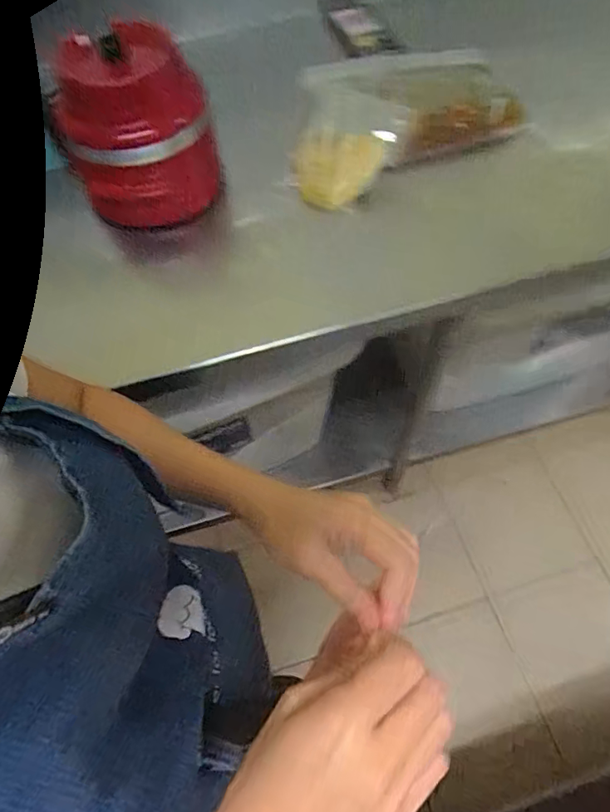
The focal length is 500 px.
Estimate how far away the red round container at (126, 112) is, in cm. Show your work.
Edge pixels: (138, 21), (138, 230)
Real span ≈ 24.0 cm
Span in pixels = 230 - 21 = 209 px
Distance from the camera = focal length * real span / span in pixels = 500 * 24.0 / 209 = 57.4 cm
